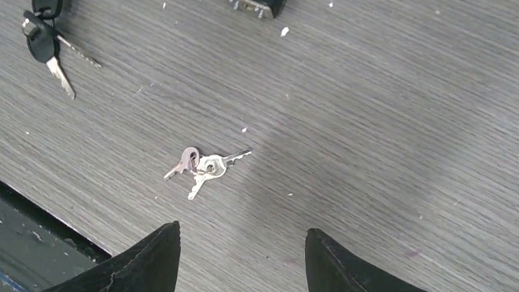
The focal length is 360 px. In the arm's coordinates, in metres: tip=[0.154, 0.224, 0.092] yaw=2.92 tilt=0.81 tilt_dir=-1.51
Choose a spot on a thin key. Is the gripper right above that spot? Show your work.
Thin key: pixel (30, 17)
Going straight down, the gripper lands at: (277, 206)
Error right in the image ≈ -0.155 m
Error up in the image ≈ 0.120 m
Image right, in the arm's axes = (cos(yaw), sin(yaw)) = (cos(2.92), sin(2.92)) = (-0.976, 0.220)
Image up, in the arm's axes = (-sin(yaw), cos(yaw)) = (-0.220, -0.976)
Move = error right · image right + error up · image up = -0.155 · (-0.976, 0.220) + 0.120 · (-0.220, -0.976) = (0.125, -0.151) m
New position = tip + move = (0.154, 0.224) + (0.125, -0.151) = (0.279, 0.073) m
Length of the move = √(0.125² + (-0.151)²) = 0.196 m
Lined up (within 0.02 m)? 0.196 ≥ 0.02, so no
